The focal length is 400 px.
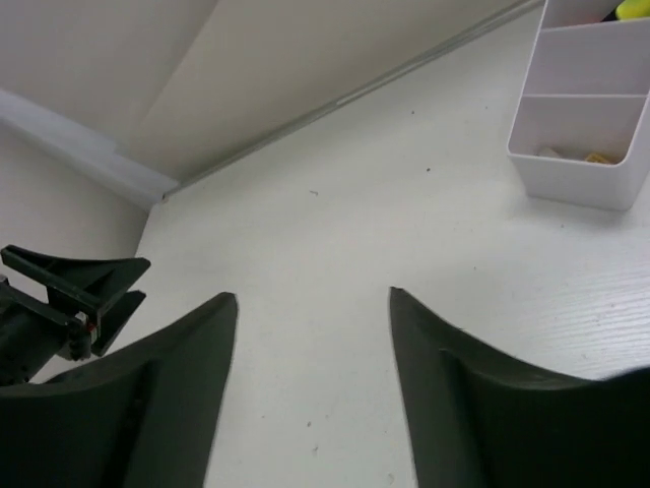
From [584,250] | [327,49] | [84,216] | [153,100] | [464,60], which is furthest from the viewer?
[84,216]

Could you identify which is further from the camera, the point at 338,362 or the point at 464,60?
the point at 464,60

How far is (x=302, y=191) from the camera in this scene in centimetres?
63.0

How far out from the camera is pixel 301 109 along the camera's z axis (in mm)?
747

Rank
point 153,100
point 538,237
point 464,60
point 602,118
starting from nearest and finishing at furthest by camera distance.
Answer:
1. point 602,118
2. point 538,237
3. point 464,60
4. point 153,100

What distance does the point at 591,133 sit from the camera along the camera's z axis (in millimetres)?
345

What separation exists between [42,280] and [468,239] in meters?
0.409

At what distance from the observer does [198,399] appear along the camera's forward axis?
10.6 cm

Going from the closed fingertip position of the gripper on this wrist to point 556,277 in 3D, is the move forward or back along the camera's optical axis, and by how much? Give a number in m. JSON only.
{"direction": "forward", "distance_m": 0.206}

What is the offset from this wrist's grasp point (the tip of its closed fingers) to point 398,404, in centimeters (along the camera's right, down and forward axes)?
(7.5, 13.3, 23.9)

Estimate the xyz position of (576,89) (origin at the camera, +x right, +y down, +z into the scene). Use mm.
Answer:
(232, -146, 369)

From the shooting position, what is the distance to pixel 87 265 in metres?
0.383

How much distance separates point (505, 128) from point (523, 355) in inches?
10.18

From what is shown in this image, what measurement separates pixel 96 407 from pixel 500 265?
0.387m

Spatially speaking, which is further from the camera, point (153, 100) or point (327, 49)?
point (153, 100)

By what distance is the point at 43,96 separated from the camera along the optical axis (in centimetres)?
77.3

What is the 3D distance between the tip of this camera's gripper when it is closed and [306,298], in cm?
37.6

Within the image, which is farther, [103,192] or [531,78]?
[103,192]

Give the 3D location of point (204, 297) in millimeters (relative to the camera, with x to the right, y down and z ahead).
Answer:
(-200, 82, 656)

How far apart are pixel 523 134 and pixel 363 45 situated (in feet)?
1.152

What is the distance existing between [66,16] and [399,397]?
0.732m

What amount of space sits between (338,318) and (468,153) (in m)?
0.249

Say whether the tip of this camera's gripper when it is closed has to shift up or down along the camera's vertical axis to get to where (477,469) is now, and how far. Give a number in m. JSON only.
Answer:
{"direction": "down", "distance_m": 0.019}

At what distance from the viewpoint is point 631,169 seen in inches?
11.97

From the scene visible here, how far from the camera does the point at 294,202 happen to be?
629mm

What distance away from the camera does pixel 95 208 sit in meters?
0.933

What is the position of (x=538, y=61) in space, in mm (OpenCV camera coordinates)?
(187, -163, 350)
